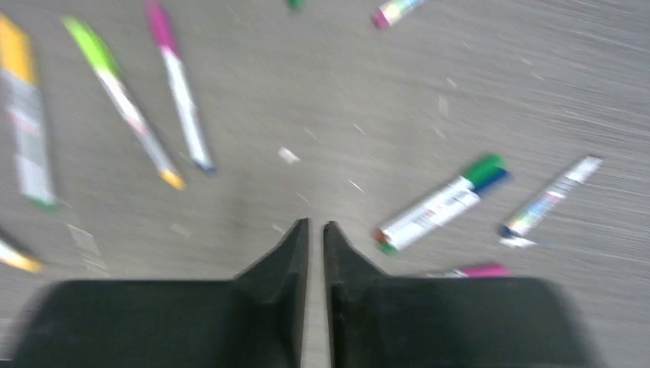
What's the 3D distance point column 644, row 228 to point column 387, row 188? [centimeters] Roughly is fine. Just the number.
29

How far into the scene is point column 218, row 32, counting from the camera? [centimeters] Roughly is fine. Just the number.
28

Point column 604, row 158: less than 69 centimeters from camera? Reply YES or NO.
YES

does point column 644, row 228 exceed 80 centimeters in distance from the camera
Reply YES or NO.
NO

what depth is point column 47, row 215 at
[centimeters] Roughly is fine. Just the number.
25

What depth would a depth sensor at the camera report for point column 387, row 188? [centimeters] Roughly is fine. Just the number.
30

please estimate depth for point column 389, row 234
[centimeters] Roughly is fine. Just the number.
29

Looking at this photo, what's the depth of point column 351, row 234? [centimeters] Roughly is fine. Just the number.
29

